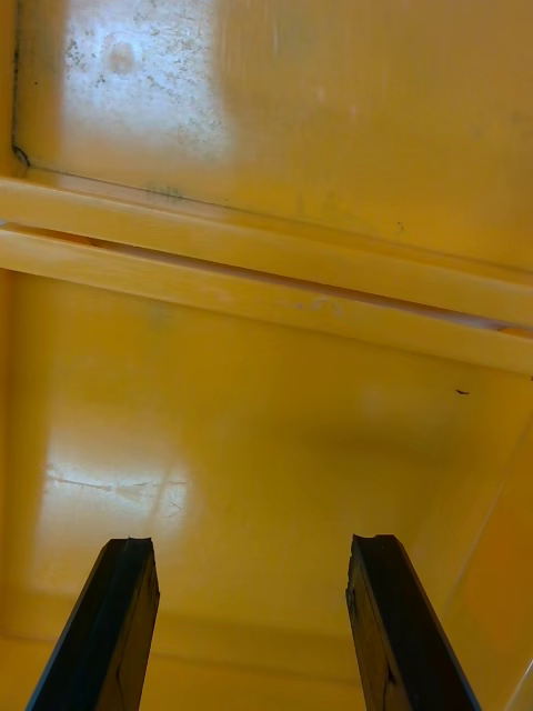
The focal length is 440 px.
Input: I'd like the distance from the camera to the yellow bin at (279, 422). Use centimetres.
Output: approx. 25.1 centimetres
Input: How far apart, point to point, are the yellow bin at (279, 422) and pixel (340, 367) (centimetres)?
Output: approx. 4.7 centimetres
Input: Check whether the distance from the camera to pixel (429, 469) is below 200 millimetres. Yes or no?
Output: no
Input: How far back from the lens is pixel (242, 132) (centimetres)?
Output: approx. 20.4 centimetres
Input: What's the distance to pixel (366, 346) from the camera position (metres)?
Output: approx. 0.238 metres
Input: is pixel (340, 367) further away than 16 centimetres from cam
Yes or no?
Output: yes
